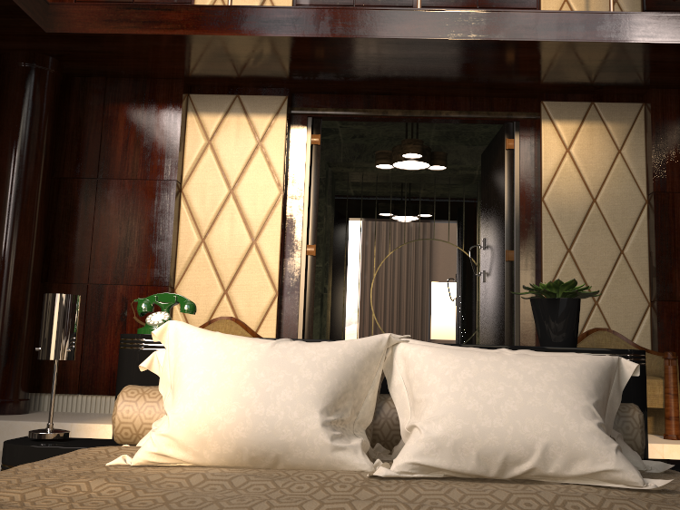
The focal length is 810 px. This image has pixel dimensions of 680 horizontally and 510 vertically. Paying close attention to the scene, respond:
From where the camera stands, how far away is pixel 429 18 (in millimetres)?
3993

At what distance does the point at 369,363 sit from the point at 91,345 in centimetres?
319

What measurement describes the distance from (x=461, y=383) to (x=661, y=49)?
304 cm

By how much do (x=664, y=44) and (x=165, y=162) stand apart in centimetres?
276

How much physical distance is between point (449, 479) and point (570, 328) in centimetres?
95

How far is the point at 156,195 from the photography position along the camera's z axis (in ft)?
15.2

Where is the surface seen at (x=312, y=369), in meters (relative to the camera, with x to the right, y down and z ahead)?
(-0.05, 0.23, 1.63)

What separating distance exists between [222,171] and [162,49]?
2.63 ft

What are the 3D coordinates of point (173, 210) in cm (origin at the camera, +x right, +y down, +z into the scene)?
(-94, -25, 460)

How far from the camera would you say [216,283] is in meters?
4.63

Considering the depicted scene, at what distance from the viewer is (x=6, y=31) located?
13.5ft

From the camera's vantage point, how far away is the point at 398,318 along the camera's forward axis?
6455 mm

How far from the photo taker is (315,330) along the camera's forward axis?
616 cm

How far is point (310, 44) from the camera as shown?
162 inches

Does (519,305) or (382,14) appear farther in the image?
(519,305)

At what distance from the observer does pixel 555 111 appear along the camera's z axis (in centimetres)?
464

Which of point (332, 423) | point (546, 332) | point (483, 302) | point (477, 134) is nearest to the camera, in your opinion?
point (332, 423)

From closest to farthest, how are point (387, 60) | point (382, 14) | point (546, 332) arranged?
point (546, 332), point (382, 14), point (387, 60)

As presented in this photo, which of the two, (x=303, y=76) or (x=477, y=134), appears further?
(x=477, y=134)

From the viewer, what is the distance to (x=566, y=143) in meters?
4.62

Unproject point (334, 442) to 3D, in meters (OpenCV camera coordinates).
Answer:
(-0.01, 0.36, 1.56)

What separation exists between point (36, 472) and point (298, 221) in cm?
332

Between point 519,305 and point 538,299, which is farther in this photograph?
point 519,305
